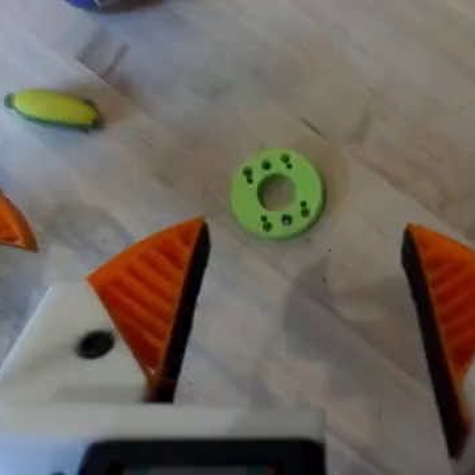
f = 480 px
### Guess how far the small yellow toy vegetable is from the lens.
48.6 centimetres

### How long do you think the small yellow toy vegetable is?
10.0 centimetres

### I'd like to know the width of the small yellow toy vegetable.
3.6 centimetres

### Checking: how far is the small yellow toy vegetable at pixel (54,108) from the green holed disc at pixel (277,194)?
24.1 centimetres

